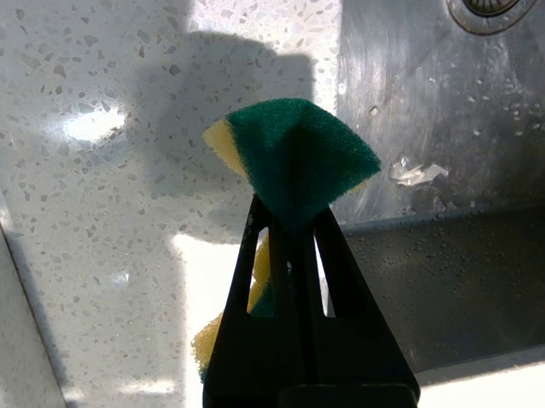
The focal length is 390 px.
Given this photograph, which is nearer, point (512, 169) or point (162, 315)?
point (162, 315)

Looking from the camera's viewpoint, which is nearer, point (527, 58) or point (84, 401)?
point (84, 401)

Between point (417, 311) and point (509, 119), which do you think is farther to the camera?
point (509, 119)

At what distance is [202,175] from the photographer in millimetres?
179

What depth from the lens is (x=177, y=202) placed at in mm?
181

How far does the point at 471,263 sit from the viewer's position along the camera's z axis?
0.42 metres

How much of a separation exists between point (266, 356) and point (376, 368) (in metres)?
0.02

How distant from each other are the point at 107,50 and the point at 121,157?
0.141ft

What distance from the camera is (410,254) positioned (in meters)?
0.43

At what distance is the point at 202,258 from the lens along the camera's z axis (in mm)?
195

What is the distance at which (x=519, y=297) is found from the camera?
14.81 inches

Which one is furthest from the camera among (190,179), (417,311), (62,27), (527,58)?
(527,58)

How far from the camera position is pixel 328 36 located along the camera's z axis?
0.552 ft

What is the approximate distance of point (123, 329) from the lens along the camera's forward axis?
20.0 cm

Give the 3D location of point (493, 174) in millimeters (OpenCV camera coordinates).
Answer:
(271, -36, 492)

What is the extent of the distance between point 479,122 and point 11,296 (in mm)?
482

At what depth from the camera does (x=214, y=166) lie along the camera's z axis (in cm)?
17.8

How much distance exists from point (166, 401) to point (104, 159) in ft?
0.49

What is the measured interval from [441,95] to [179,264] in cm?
37.2

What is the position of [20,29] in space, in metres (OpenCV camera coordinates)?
(-0.093, -0.064, 0.140)

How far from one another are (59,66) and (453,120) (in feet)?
1.39

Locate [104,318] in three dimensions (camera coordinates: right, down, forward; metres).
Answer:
(-0.086, 0.059, 0.195)

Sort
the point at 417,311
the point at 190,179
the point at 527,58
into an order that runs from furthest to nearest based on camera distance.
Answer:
1. the point at 527,58
2. the point at 417,311
3. the point at 190,179
